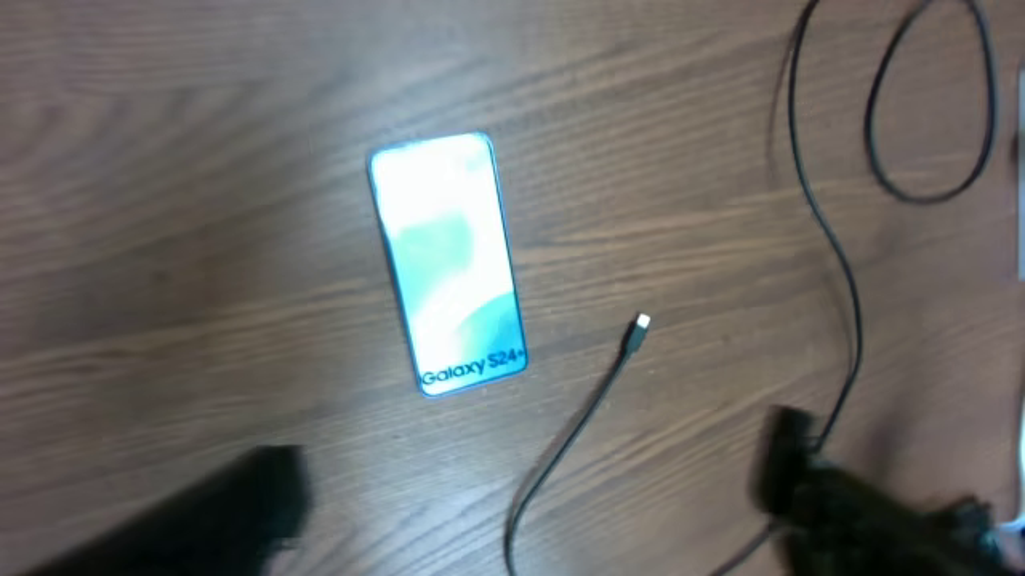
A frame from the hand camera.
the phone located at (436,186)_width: 7.6 cm
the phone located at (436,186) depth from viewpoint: 32.1 cm
